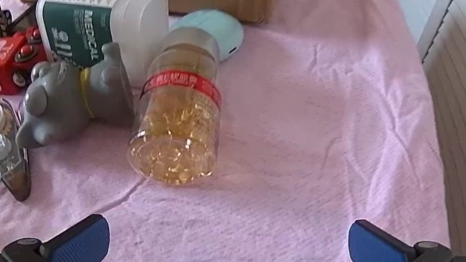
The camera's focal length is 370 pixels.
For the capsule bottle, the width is 0.043 m.
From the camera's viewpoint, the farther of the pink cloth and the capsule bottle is the pink cloth.
